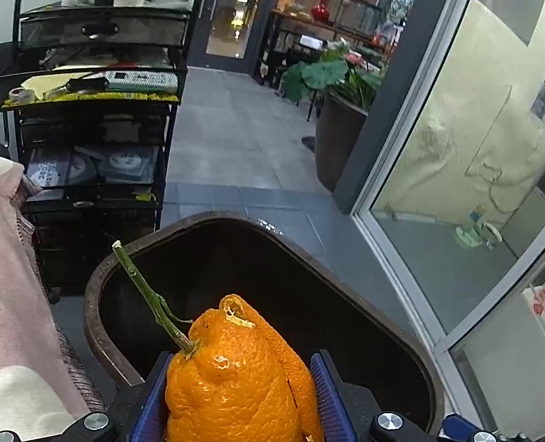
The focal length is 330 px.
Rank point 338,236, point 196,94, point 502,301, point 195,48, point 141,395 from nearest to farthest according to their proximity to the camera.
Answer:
point 141,395 < point 502,301 < point 338,236 < point 196,94 < point 195,48

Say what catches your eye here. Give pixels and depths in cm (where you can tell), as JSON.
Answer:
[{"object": "black wire cart", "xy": [100, 127]}, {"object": "dark brown trash bin", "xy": [409, 360], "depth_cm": 27.6}, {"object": "potted plant", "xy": [333, 95], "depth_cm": 180.9}, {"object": "orange citrus peel", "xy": [235, 409], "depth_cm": 8.0}, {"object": "glass wall", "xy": [518, 154]}]

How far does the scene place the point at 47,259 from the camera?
0.69 meters

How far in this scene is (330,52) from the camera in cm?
198.2

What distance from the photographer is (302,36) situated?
3354mm

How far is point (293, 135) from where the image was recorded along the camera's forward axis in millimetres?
2682

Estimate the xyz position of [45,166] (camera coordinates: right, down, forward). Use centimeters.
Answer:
(-47.9, -13.8, 59.4)

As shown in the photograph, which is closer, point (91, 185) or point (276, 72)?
point (91, 185)

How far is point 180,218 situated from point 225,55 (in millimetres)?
3305

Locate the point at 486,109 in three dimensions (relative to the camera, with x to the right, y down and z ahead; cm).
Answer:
(110.0, -61.8, 140.6)

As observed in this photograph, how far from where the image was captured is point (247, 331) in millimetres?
100

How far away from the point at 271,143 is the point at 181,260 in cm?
220.1

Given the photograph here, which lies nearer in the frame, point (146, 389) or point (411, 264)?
point (146, 389)

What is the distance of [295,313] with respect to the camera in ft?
1.15

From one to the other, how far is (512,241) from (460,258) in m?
0.96

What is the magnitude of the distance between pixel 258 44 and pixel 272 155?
7.799 ft

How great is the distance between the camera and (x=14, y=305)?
0.16 metres

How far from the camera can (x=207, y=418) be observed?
0.08m
